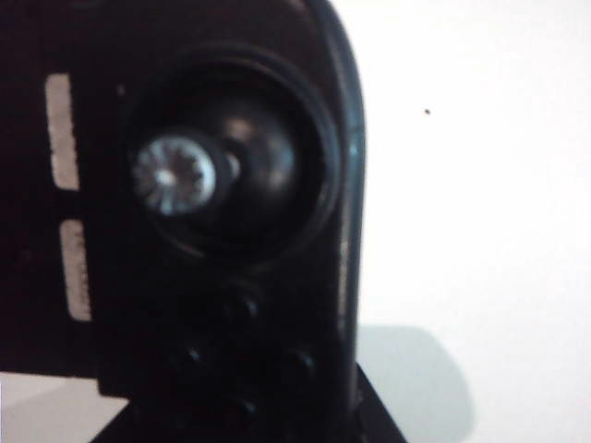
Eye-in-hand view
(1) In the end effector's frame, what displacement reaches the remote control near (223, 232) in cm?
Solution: left: 0 cm, up: 4 cm, back: 0 cm
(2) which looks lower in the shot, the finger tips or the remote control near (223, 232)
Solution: the finger tips
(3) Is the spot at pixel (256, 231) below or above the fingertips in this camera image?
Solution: above
